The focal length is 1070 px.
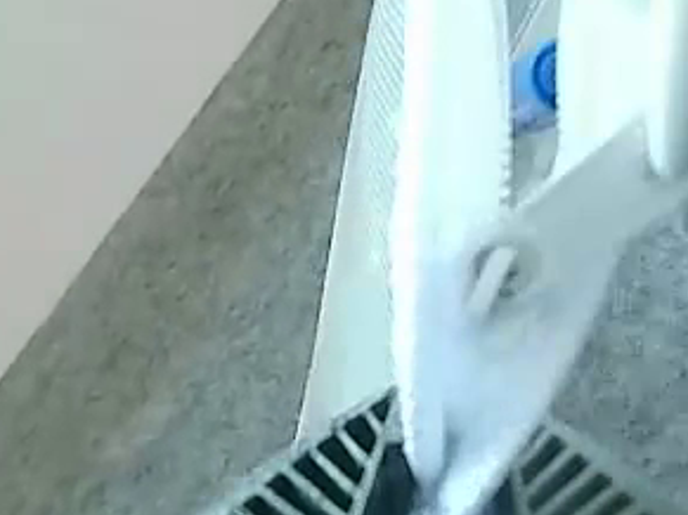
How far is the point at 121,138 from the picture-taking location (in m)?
0.48

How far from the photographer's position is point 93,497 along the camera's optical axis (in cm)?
39.3

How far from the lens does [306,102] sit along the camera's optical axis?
1.525ft

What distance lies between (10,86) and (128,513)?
0.18 meters

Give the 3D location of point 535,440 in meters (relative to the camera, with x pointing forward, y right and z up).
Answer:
(0.114, 0.021, -0.020)

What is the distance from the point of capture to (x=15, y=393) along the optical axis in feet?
1.55

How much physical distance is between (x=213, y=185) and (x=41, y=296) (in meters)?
0.09

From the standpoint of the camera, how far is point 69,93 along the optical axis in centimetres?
46.3

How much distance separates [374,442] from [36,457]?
0.34m

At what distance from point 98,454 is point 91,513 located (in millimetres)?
25

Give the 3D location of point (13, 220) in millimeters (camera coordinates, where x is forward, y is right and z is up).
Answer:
(463, -136, 15)

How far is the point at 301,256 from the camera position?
397mm

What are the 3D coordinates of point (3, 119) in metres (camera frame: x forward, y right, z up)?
(0.451, -0.137, 0.056)

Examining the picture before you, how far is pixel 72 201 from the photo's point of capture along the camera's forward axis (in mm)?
474

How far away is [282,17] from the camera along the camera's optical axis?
51.1 cm

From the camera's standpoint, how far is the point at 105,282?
18.95 inches

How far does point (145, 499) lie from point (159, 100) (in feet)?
0.62
